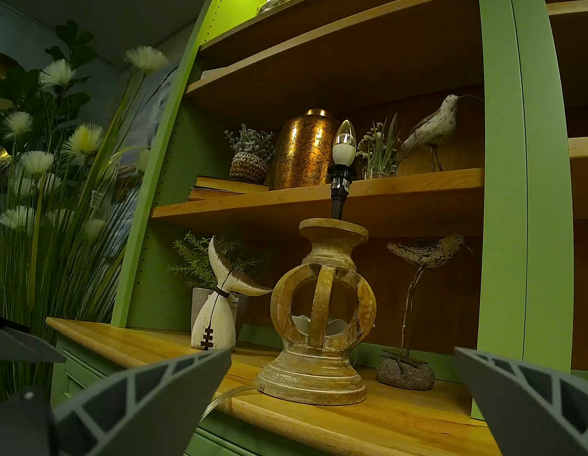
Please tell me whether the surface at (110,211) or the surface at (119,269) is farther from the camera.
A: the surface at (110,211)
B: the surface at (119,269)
A
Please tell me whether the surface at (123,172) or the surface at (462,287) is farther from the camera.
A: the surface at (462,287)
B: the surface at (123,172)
B
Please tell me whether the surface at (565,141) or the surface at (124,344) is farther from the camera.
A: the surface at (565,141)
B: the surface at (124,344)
B
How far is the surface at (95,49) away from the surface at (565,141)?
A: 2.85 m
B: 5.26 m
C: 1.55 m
A
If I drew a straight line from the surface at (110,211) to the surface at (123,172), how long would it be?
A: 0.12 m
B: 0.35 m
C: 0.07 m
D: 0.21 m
D
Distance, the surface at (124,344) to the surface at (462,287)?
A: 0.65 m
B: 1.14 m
A
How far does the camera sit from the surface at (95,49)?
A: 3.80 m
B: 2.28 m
B
